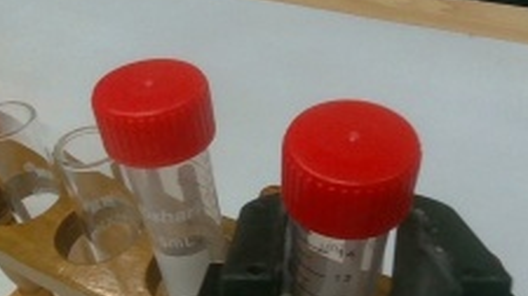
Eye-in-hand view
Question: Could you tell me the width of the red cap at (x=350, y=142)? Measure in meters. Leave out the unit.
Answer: 0.018

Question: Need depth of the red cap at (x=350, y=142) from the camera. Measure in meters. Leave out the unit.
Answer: 0.072

